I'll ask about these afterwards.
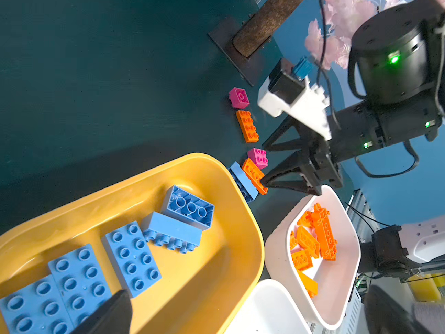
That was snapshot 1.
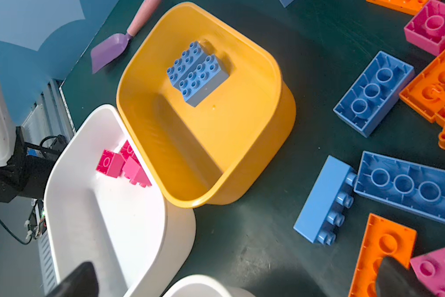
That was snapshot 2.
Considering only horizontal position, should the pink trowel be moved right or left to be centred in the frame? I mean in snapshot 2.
right
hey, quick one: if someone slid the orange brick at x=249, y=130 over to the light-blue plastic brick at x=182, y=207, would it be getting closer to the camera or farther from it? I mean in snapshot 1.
closer
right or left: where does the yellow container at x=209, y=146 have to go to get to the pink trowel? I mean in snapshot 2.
left
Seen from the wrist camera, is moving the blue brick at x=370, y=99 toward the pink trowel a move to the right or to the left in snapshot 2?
left
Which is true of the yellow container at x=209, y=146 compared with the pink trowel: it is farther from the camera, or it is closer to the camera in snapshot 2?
closer
